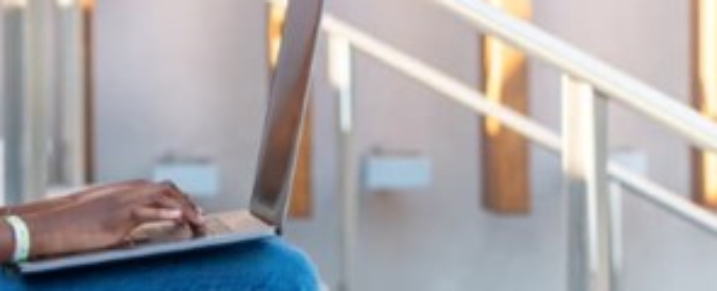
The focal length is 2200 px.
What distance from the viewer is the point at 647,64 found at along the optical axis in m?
5.85

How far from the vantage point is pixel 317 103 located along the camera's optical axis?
223 inches

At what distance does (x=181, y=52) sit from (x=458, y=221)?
872 millimetres

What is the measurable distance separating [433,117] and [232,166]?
0.55 meters

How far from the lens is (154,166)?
216 inches

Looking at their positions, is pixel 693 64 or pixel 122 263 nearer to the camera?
pixel 122 263

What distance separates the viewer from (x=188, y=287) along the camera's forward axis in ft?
5.52

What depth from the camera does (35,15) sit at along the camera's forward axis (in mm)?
2731

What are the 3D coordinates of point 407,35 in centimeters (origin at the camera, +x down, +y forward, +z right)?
(-28, 568, 12)

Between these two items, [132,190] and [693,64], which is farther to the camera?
[693,64]

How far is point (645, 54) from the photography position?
5.86 meters

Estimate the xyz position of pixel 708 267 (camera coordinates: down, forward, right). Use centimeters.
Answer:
(33, 597, 94)

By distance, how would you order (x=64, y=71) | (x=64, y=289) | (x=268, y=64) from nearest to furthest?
(x=64, y=289) → (x=64, y=71) → (x=268, y=64)

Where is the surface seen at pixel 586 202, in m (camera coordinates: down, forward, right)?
(0.07, 2.55, 0.26)

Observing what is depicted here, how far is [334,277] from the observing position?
5636 millimetres

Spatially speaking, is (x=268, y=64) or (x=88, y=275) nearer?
(x=88, y=275)

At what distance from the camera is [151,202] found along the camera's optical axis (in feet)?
5.75

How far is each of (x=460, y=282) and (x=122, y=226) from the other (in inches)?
164

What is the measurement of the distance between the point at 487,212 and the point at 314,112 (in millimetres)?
558

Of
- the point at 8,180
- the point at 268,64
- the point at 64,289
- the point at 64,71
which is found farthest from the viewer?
the point at 268,64

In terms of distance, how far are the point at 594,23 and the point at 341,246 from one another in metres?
1.40

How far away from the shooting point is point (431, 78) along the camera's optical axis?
455 centimetres

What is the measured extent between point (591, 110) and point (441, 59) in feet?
10.5
